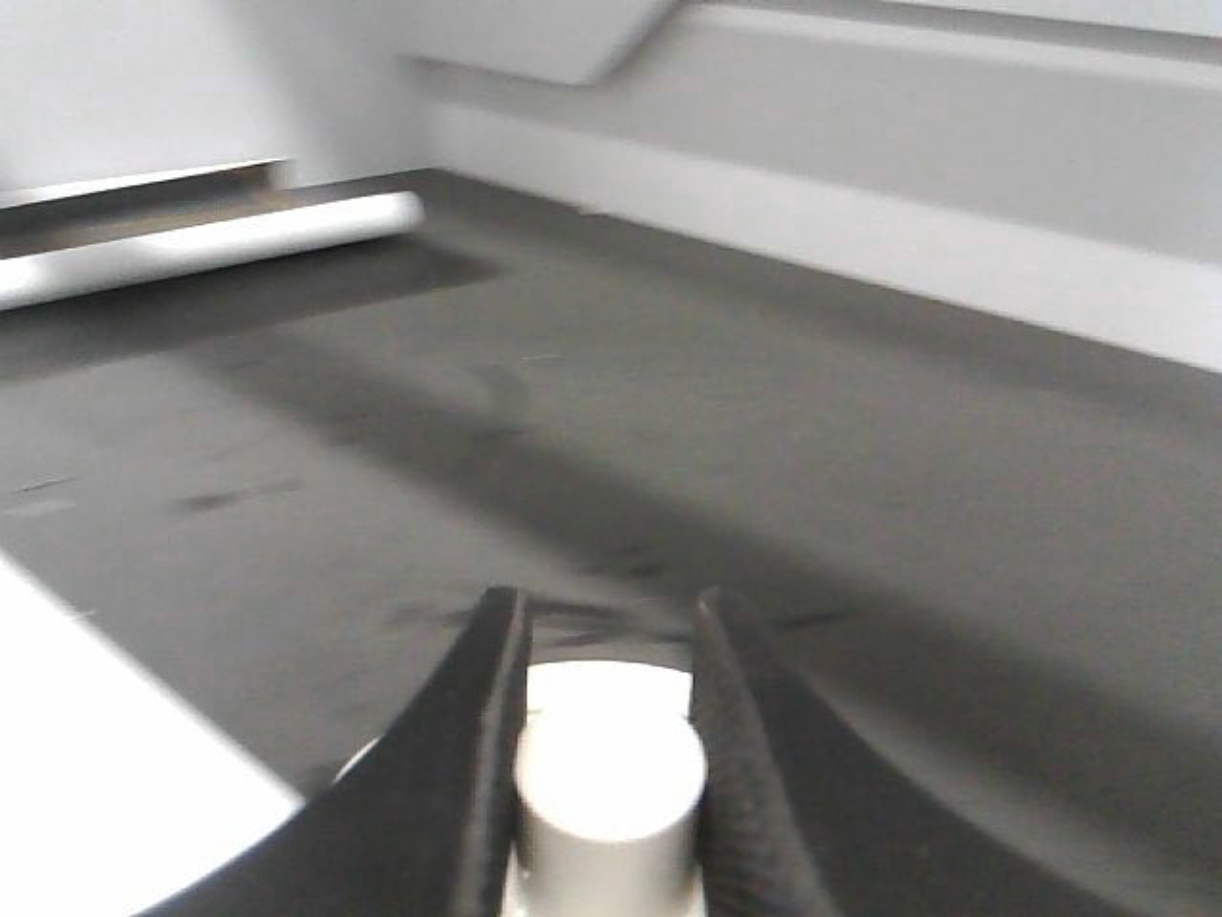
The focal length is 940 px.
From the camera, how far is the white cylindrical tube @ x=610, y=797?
9 centimeters

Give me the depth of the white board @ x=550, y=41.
97 centimeters

